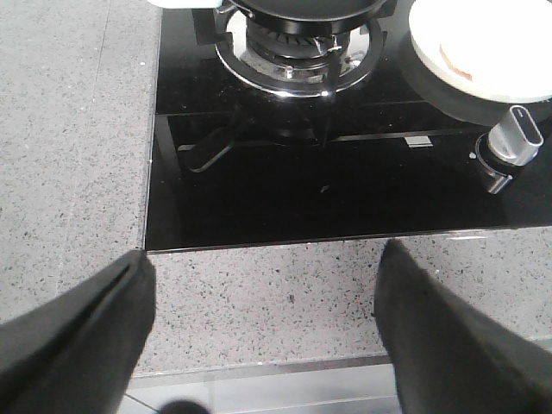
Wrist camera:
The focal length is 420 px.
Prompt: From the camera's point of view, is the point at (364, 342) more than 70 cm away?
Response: no

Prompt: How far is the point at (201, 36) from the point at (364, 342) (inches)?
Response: 12.4 in

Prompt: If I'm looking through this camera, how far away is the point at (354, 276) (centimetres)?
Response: 31.8 cm

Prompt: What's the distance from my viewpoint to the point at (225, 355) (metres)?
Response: 0.284 m

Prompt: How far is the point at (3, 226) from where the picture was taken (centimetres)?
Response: 33.1 cm

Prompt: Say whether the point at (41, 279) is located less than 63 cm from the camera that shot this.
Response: yes

